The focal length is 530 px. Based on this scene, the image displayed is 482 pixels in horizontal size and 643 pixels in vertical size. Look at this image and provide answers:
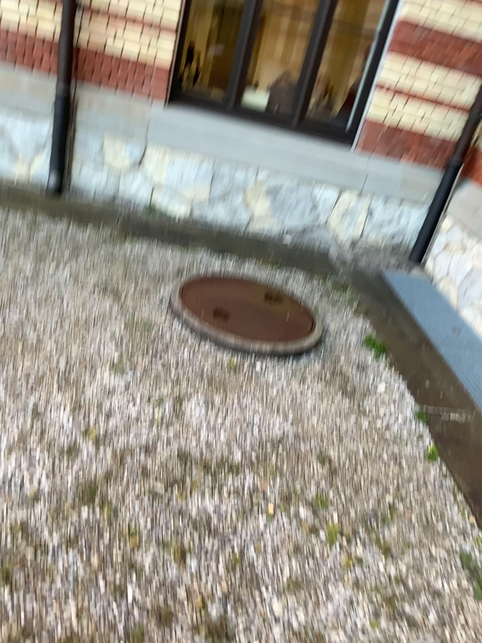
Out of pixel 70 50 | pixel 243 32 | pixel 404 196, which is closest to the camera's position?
pixel 70 50

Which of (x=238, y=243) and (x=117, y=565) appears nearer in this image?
(x=117, y=565)

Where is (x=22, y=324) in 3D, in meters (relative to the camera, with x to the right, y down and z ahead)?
(-1.14, 0.05, 2.78)

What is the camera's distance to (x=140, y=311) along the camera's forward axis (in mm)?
3139

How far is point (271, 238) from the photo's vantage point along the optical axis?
4.80 meters

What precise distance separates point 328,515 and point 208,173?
3222 mm

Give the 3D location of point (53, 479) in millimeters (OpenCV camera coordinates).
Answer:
(-677, 596, 1913)

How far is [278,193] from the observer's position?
4.65 meters

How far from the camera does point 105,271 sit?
11.6ft

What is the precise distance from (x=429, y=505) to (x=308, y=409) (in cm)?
70

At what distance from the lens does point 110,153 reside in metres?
4.39

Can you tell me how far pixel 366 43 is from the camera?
4.52 metres

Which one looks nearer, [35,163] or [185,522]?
[185,522]

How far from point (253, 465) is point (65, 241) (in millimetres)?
2415

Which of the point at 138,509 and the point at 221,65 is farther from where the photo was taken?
the point at 221,65

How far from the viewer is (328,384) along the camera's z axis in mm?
2912

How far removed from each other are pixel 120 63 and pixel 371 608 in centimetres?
405

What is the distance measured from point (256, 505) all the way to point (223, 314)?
142 centimetres

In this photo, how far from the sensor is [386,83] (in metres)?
4.41

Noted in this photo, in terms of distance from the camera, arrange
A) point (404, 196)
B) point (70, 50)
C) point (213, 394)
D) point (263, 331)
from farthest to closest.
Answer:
point (404, 196) → point (70, 50) → point (263, 331) → point (213, 394)

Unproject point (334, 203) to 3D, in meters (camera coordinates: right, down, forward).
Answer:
(0.84, -1.00, 4.76)

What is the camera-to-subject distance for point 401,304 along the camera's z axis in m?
4.15

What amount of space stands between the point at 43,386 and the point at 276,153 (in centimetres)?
301
